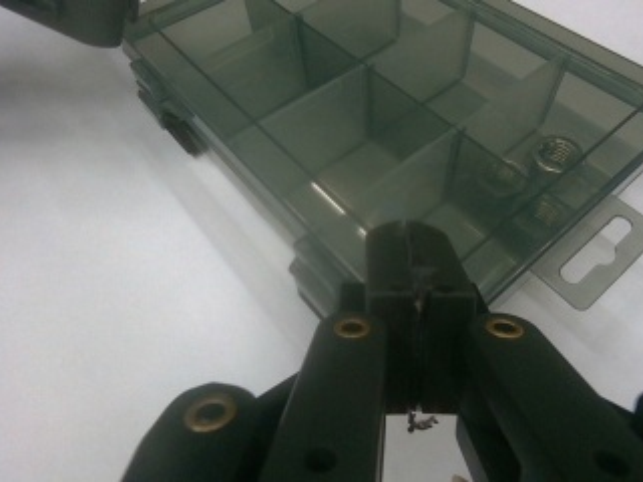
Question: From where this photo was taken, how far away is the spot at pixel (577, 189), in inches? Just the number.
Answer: 5.4

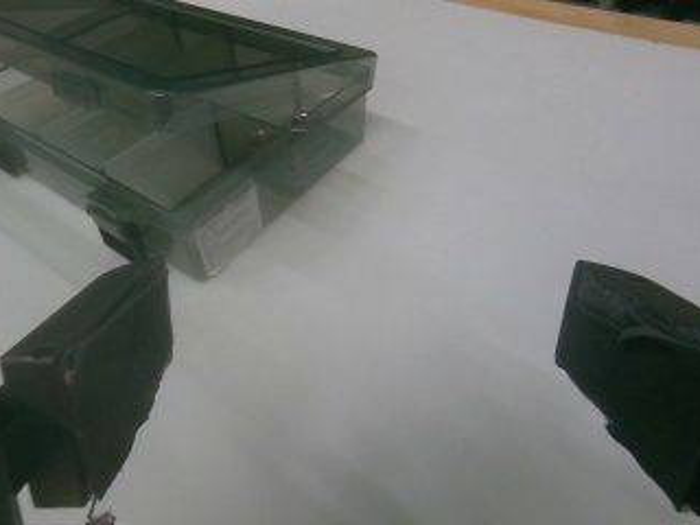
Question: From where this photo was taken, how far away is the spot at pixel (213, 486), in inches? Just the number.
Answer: 5.7

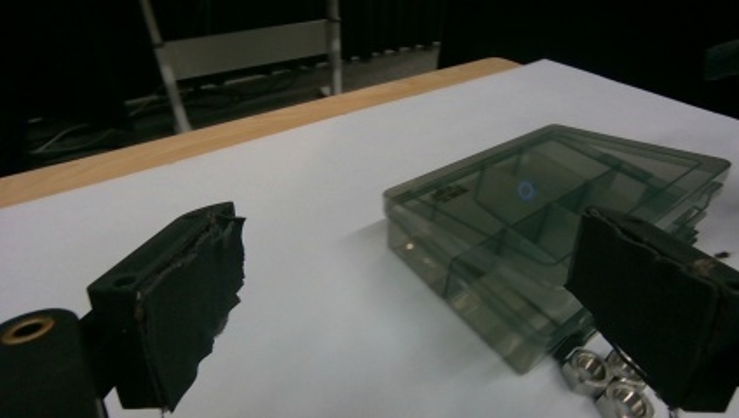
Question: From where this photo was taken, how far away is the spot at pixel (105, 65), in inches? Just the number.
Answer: 51.2

